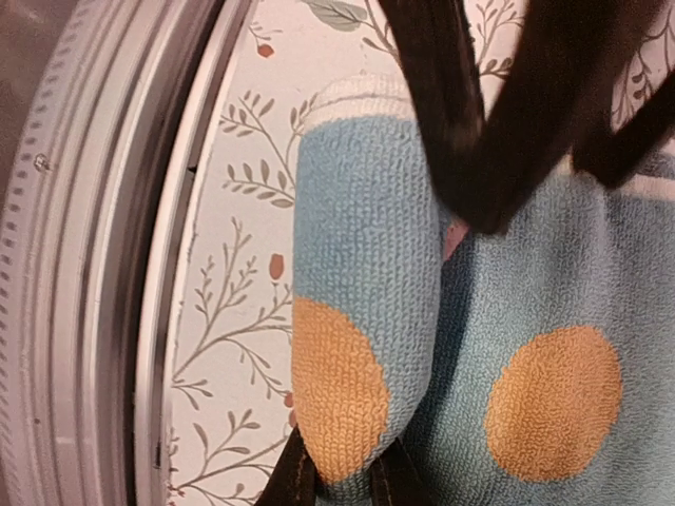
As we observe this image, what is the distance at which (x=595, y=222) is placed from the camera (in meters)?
0.093

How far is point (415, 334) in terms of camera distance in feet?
0.250

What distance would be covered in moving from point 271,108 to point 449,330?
0.098 meters

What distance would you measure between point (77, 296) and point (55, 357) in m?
0.042

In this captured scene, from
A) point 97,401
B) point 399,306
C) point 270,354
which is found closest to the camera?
point 399,306

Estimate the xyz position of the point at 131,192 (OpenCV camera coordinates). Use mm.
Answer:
(-96, -27, 145)

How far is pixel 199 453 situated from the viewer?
11.9cm

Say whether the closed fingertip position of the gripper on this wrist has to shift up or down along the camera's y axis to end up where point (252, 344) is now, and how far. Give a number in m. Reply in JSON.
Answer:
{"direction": "up", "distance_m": 0.020}

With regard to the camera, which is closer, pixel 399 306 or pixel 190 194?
pixel 399 306

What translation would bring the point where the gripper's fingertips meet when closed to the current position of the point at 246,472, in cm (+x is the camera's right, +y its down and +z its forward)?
(-3.6, 3.1, 2.1)

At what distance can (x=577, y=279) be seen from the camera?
0.091 m

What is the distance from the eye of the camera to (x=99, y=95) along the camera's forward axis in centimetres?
15.2

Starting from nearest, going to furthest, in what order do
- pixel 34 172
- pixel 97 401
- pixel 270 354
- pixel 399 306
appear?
pixel 399 306, pixel 270 354, pixel 97 401, pixel 34 172

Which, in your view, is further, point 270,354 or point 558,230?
point 270,354

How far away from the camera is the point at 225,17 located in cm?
15.6

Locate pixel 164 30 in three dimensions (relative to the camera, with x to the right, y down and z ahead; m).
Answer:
(-0.090, -0.114, 0.146)

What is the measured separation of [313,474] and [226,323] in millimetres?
69

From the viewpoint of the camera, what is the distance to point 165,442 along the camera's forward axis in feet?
0.425

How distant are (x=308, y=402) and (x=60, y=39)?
0.953 ft

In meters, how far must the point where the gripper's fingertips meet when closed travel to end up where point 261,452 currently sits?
0.041

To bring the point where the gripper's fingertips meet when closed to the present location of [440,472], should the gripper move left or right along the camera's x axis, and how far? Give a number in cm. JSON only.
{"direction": "right", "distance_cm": 2.8}

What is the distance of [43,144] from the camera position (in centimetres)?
16.0

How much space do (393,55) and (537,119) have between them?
0.095 meters

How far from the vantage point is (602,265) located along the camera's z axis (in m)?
0.091

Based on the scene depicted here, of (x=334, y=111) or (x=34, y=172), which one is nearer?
(x=334, y=111)

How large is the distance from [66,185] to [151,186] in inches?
2.18

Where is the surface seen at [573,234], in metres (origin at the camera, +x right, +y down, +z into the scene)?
(0.071, -0.005, 0.093)
